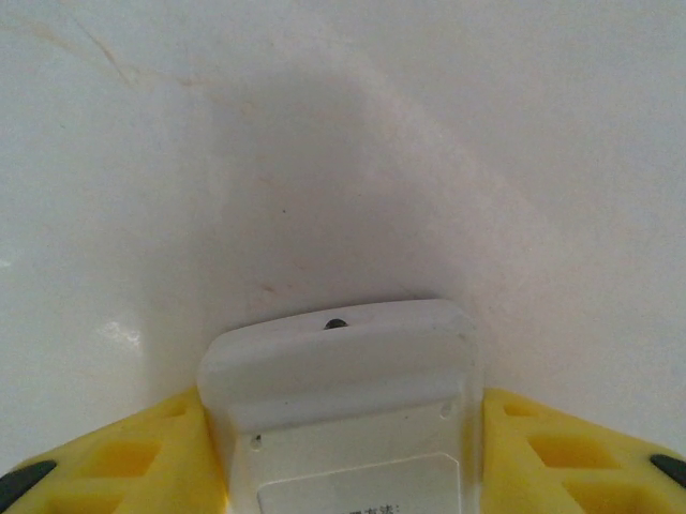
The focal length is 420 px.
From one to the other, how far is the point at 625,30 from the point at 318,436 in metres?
0.099

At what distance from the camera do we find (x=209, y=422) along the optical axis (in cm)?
7.7

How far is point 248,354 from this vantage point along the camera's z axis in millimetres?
76

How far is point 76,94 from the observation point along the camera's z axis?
74 mm

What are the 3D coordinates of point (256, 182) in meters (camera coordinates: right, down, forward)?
(-0.017, -0.014, 0.082)

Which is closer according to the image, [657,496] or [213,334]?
[657,496]

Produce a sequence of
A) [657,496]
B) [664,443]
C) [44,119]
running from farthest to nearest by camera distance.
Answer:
[664,443]
[44,119]
[657,496]

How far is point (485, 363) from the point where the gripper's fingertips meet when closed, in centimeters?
3.4

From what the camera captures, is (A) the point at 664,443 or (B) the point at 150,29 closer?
(B) the point at 150,29

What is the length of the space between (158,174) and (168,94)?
1.4 cm

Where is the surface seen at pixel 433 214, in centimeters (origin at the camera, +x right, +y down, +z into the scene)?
(1.9, -0.9, 8.8)

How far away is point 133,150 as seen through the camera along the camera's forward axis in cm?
7.7

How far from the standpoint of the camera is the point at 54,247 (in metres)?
0.080

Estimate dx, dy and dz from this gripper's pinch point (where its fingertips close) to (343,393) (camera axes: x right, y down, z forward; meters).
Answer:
(-0.002, -0.009, -0.016)

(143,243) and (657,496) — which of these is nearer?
(657,496)

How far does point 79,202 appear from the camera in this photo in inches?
3.10

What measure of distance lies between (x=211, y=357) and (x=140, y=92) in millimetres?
49

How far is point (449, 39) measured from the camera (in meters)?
0.079

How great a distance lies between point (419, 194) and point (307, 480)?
0.200ft

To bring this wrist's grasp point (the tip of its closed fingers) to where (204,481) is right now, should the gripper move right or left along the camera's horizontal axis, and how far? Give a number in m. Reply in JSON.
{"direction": "left", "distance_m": 0.025}

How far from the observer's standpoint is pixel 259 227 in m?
0.084

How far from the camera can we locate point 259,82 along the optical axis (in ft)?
0.252

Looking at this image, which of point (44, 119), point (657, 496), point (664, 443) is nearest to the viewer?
point (657, 496)

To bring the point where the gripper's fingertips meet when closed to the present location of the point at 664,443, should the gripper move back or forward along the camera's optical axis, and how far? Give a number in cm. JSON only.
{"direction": "forward", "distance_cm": 2.1}

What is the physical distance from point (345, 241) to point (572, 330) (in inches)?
2.36

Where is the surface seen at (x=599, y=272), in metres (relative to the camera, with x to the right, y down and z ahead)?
(0.059, 0.004, 0.097)
